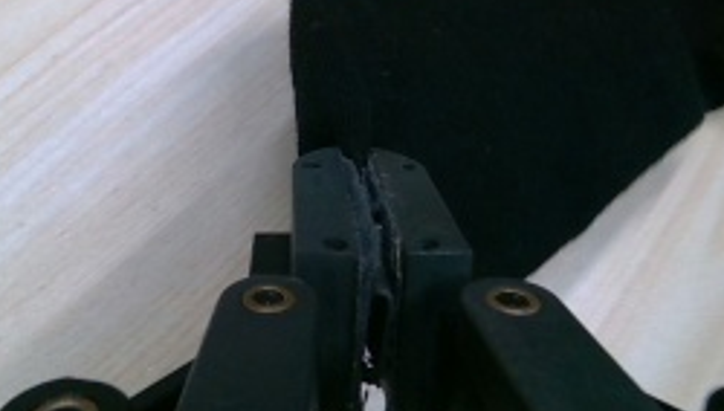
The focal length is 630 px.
Distance of the sock at 554,41 from the lens?
Answer: 18.6 centimetres
How far is the point at 7,68 away from the sock at 554,41?
Answer: 14.9 centimetres
Measure how much further back the point at 618,114 is relative to the point at 389,230.
Answer: 9.8 centimetres
Measure the straight-line distance from the point at 389,230 to the point at 88,53.
Answer: 10.6 centimetres
The point at 618,114 from the point at 528,273, distance?
Answer: 5.7 centimetres
What's the camera depth reading for the point at 88,53?
Answer: 15.2 centimetres
I want the one farther from the camera, the point at 7,68 or the point at 563,218.
Answer: the point at 563,218
